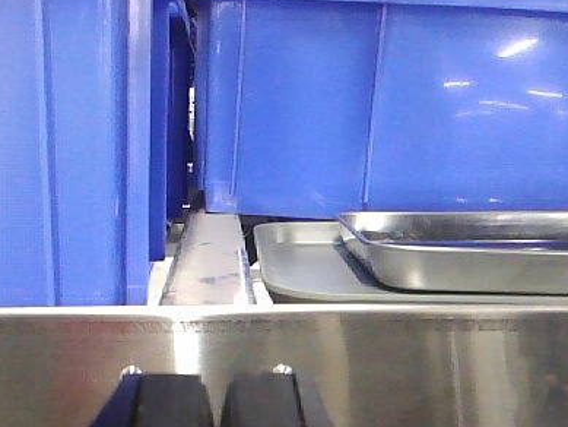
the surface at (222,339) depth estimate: 265 mm
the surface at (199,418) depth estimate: 98 mm
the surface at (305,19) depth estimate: 526 mm
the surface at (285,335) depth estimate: 265 mm
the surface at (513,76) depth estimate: 556 mm
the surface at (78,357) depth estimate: 254 mm
